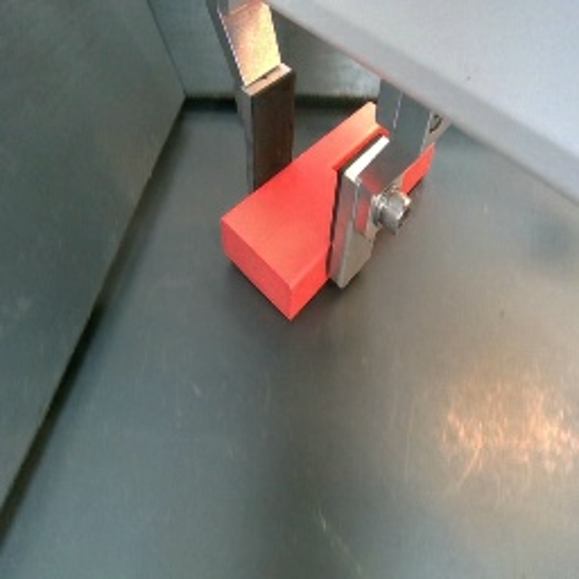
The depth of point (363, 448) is 11.0 centimeters.
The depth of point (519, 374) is 12.3 centimeters.
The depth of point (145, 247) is 15.8 centimeters.
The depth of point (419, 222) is 16.4 centimeters.
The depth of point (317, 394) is 12.0 centimeters.
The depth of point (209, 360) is 12.7 centimeters.
